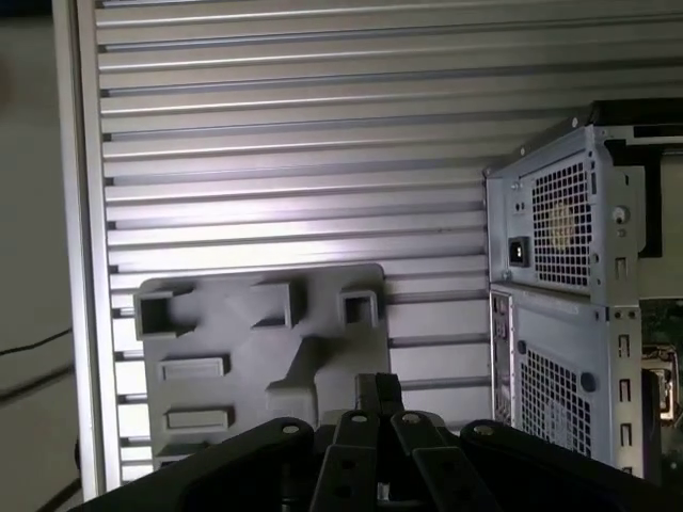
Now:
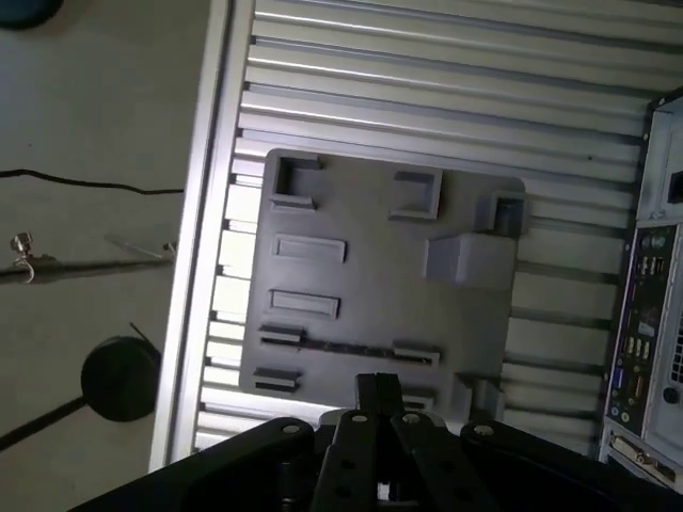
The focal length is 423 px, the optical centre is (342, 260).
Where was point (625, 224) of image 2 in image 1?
[484, 285]
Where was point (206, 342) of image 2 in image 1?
[120, 468]
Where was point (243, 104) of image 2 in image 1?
[110, 242]
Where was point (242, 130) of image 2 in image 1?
[114, 267]
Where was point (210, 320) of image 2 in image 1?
[120, 447]
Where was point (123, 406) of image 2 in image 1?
hidden
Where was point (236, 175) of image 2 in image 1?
[118, 309]
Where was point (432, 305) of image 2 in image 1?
[317, 397]
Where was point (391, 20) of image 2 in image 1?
[228, 138]
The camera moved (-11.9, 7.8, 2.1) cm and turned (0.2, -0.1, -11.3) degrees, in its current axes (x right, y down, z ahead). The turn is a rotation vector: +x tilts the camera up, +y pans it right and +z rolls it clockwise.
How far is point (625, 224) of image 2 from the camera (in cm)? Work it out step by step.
Same point in image 1: (484, 285)
Lens distortion: small
With the camera's turn undone = (484, 285) rotated by (-0.2, 0.1, 11.3) degrees = (477, 314)
Shift in x = 477 - 625 = -148 px
Pixels from centre = 477 - 342 = 135 px
Depth = (focal length * move right - pixels from centre * move ahead) / shift = (423 * (-11.9) - 135 * 2.1) / (-148) = (-5033.7 - 283.5) / (-148) = -5317.2 / (-148) = 35.9 cm
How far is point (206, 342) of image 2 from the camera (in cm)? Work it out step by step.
Same point in image 1: (120, 468)
Lens distortion: small
With the camera's turn undone = (120, 468) rotated by (-0.2, 0.1, 11.3) degrees = (84, 422)
Shift in x = 84 - 206 = -122 px
Pixels from centre = 84 - 342 = -258 px
Depth = (focal length * move right - pixels from centre * move ahead) / shift = (423 * (-11.9) - (-258) * 2.1) / (-122) = (-5033.7 - (-541.8)) / (-122) = -4491.9 / (-122) = 36.8 cm
